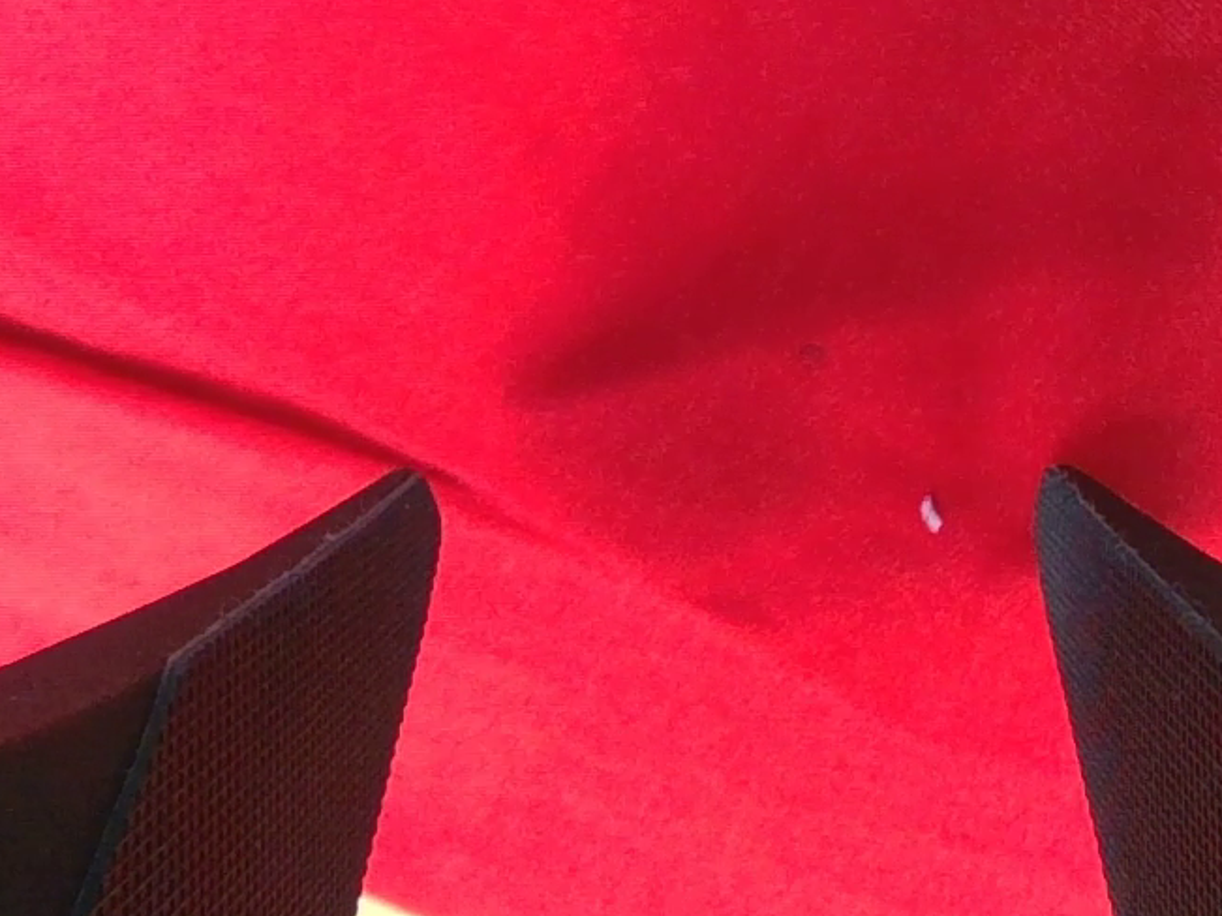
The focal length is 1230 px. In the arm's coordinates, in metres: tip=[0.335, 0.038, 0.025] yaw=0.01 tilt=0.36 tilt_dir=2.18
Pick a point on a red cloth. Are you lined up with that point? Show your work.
Red cloth: pixel (500, 68)
Going straight down, the gripper lands at: (748, 462)
Error right in the picture ≈ -0.026 m
Error up in the picture ≈ 0.050 m
Picture right, in the arm's axes = (cos(yaw), sin(yaw)) = (cos(0.01), sin(0.01)) = (1.000, 0.010)
Picture up, in the arm's axes = (-sin(yaw), cos(yaw)) = (-0.010, 1.000)
Move = error right × picture right + error up × picture up = -0.026 × (1.000, 0.010) + 0.050 × (-0.010, 1.000) = (-0.026, 0.050) m
Goal = tip + move = (0.335, 0.038) + (-0.026, 0.050) = (0.309, 0.088) m
Length of the move = √((-0.026)² + 0.050²) = 0.056 m
Lined up (within 0.02 m)? 0.056 ≥ 0.02, so no
